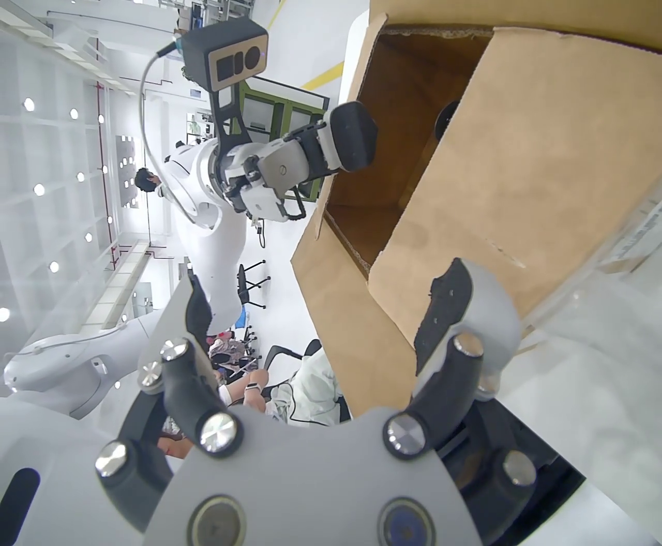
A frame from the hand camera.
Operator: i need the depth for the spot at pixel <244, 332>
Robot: Roughly 432.5 centimeters from the viewpoint.
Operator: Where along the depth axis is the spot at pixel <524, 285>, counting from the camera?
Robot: Estimated at 13.5 centimeters.
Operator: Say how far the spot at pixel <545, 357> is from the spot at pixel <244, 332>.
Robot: It comes to 450.1 centimeters.
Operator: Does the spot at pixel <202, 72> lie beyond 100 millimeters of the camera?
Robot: Yes.
